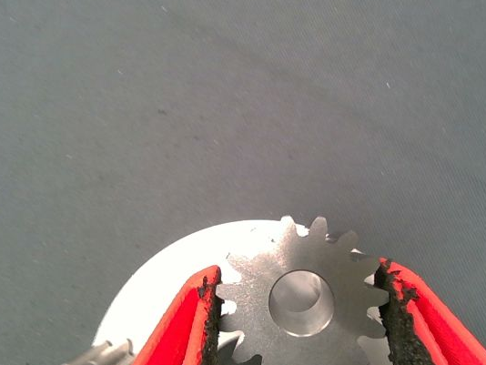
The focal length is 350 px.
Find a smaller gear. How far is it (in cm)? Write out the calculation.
Pixel: (301, 303)
Edges: (233, 358), (371, 257)
Size in pixels = sqrt((371 - 233)^2 + (358 - 257)^2) = 171 px
Real size: about 3.9 cm
Depth = focal length * real size / size in pixels = 350 * 3.9 / 171 = 8.0 cm
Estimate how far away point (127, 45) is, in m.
0.161
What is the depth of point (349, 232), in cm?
8.2
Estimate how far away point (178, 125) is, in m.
0.154
